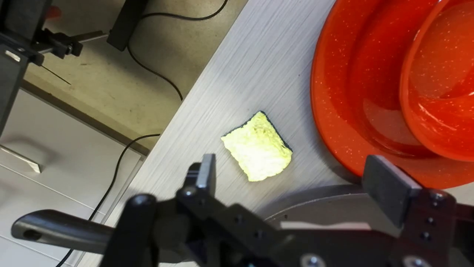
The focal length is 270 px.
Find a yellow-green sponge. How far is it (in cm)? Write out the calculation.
Location: (259, 148)
Edges: (241, 125), (276, 174)
Size in the image = sqrt((276 - 241)^2 + (174 - 125)^2) = 60 px
True size: about 6.5 cm
Depth = focal length * true size / size in the image = 270 * 6.5 / 60 = 29.2 cm
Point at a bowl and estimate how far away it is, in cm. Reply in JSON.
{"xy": [444, 74], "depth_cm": 25.8}
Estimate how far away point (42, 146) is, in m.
0.971
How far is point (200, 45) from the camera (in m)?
1.147
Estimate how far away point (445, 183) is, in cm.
28.0
